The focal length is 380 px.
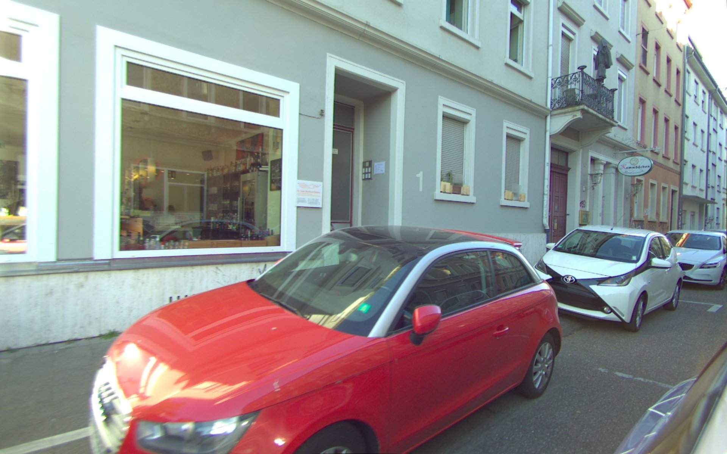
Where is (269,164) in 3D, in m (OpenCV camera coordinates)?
(-1.48, -0.94, 6.24)

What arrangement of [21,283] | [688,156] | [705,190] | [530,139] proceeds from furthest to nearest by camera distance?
[705,190]
[688,156]
[530,139]
[21,283]

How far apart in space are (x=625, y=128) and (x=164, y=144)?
17.0 metres

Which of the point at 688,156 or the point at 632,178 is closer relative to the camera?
the point at 632,178

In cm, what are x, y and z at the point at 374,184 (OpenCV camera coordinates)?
(33, -76, 774)

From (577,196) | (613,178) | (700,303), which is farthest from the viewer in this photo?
(613,178)

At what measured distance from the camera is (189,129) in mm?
8471

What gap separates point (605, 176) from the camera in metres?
14.2

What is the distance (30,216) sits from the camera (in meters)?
3.82

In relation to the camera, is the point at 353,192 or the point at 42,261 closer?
the point at 42,261

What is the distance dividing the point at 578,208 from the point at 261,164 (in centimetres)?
1102

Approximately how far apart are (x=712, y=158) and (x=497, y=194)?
29.3 meters

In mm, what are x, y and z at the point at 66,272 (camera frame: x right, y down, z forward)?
(-3118, 518, 4012)

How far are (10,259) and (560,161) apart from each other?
13.3 m

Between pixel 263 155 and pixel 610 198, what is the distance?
14.3m

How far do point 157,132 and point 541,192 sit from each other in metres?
10.4

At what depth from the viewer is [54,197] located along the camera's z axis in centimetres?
397

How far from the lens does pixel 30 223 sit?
3830 mm

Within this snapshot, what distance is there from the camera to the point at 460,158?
873 centimetres

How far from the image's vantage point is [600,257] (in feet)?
19.5

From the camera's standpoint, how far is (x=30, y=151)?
12.6 ft

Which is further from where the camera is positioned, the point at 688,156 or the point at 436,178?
the point at 688,156

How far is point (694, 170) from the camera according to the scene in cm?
2404
